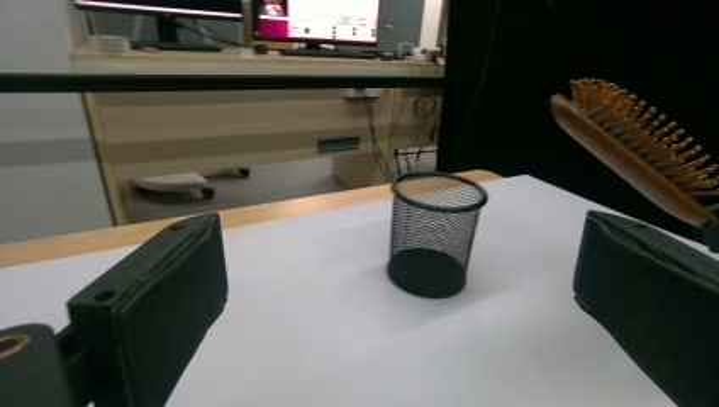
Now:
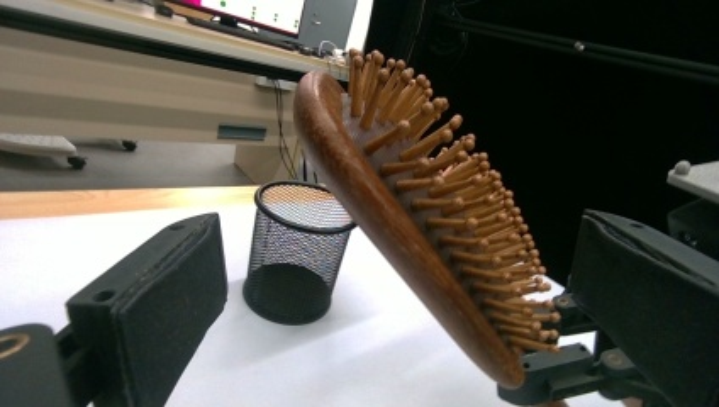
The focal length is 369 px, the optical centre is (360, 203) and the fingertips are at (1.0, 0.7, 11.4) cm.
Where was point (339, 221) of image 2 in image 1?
[471, 200]
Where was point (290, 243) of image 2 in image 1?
[428, 224]
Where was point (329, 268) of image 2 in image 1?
[463, 245]
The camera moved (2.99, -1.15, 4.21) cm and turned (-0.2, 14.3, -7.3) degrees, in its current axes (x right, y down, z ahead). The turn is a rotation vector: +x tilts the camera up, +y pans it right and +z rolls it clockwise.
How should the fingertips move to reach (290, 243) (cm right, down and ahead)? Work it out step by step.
Same point in image 1: (428, 224)
Lens distortion: small
Corrected for the turn = (428, 224) rotated by (0.2, -14.3, 7.3) degrees = (332, 225)
Parallax in x = 332 − 290 = 42 px
Pixels from centre = 332 − 360 = -28 px
Depth = (focal length × move right − pixels from centre × move ahead) / parallax = (369 × 2.99 − (-28) × 4.21) / 42 = (1103.31 − (-117.88)) / 42 = 1221.19 / 42 = 29.1 cm
Right of the camera = (x − centre x) × depth / focal length = (290 − 360) × 29.1 / 369 = -5.5 cm
Down from the camera = (y − centre y) × depth / focal length = (243 − 203) × 29.1 / 369 = 3.2 cm
From the fingertips = (right, down, depth) − fingertips = (-5.5, 3.2, 29.1) − (1.0, 0.7, 11.4) = (-6.5, 2.5, 17.7) cm
Would the fingertips close on that exact spot? no
